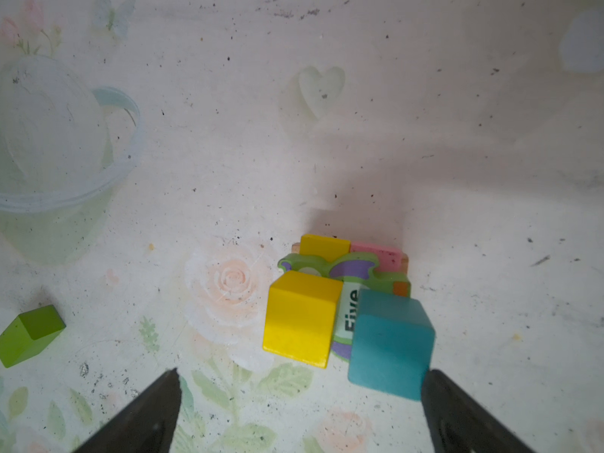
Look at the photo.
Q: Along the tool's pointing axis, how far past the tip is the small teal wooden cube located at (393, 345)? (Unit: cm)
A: About 1.1 cm along the axis.
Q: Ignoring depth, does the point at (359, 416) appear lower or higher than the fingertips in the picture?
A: In the picture, the point at (359, 416) appears lower than the fingertips.
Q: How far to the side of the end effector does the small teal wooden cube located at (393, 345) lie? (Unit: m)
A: 0.037 m to the right, approximately.
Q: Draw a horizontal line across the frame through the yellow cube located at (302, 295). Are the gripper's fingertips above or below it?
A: The gripper's fingertips appear below the yellow cube located at (302, 295) in the frame.
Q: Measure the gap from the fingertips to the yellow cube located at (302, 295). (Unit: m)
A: That's about 0.031 m.
